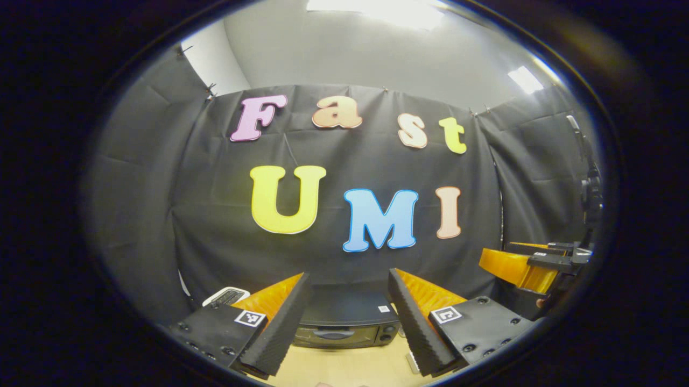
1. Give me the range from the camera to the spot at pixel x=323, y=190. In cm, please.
From the viewpoint of this photo, the spot at pixel x=323, y=190 is 76.8 cm away.
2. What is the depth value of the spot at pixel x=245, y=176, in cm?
Relative to the camera, the spot at pixel x=245, y=176 sits at a depth of 72.6 cm.
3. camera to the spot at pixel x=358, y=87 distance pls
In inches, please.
In this image, the depth of the spot at pixel x=358, y=87 is roughly 32.3 in.
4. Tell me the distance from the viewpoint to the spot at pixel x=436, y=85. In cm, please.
Along the camera's viewing axis, the spot at pixel x=436, y=85 is 154.1 cm out.
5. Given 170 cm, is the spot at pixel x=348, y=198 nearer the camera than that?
yep
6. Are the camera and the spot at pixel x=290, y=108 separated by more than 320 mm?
yep
